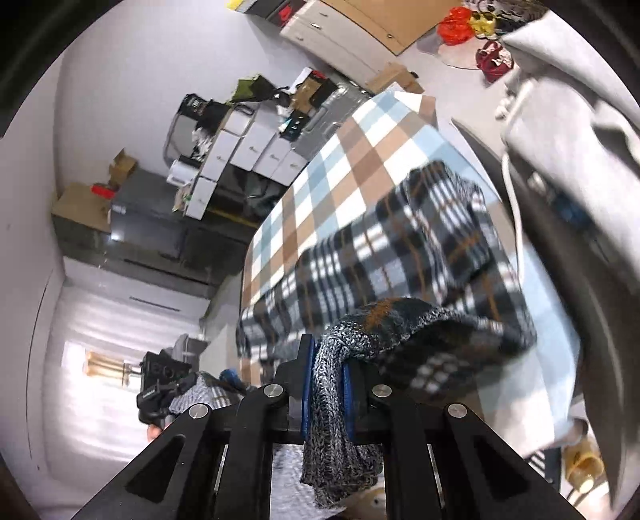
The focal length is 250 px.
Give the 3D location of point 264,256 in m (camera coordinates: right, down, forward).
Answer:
(-0.161, -0.055, 0.622)

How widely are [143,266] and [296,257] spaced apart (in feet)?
8.712

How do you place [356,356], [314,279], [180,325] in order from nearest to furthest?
1. [356,356]
2. [314,279]
3. [180,325]

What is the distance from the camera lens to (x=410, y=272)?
24.7 centimetres

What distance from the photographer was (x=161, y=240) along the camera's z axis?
199.0 cm

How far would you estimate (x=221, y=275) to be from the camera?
2563 millimetres

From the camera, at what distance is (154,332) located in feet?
8.920

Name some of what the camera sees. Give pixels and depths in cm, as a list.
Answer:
- plaid garment [392, 256]: 26.4 cm

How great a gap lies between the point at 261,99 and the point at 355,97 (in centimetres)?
69.9

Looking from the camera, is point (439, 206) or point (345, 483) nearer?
point (345, 483)

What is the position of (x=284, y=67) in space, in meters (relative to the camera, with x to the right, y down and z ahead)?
(-0.295, -1.440, 1.216)

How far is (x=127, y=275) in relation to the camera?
7.354 feet

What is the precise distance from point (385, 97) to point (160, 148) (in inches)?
82.92

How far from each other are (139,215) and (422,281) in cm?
229.4

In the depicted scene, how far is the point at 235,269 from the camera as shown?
240.4 centimetres

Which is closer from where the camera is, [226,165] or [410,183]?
[410,183]

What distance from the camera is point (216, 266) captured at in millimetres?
2435

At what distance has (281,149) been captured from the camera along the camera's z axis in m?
1.384
